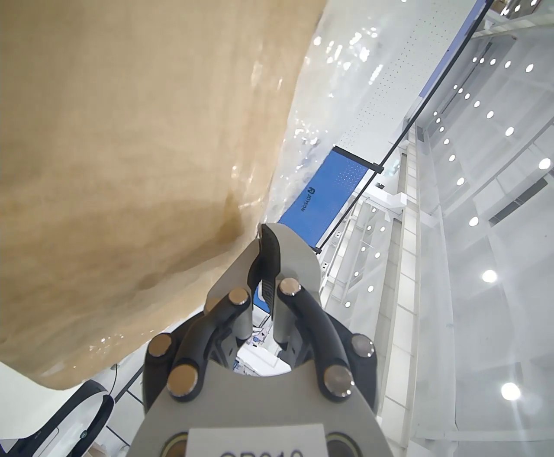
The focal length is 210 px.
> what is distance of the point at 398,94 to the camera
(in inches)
64.6 inches
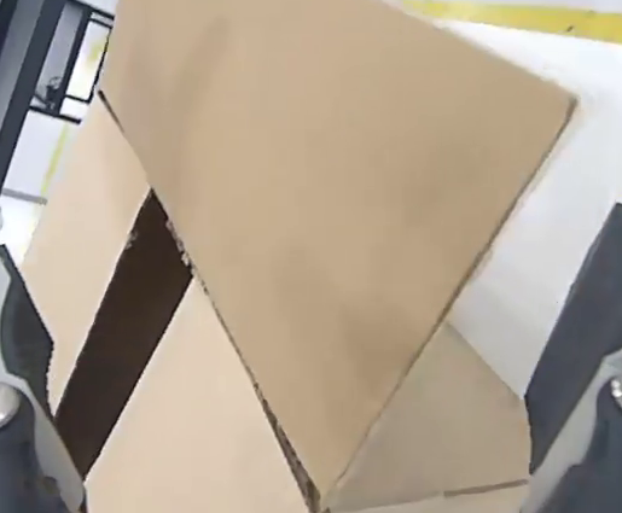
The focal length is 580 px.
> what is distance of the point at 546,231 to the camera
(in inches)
11.3 inches
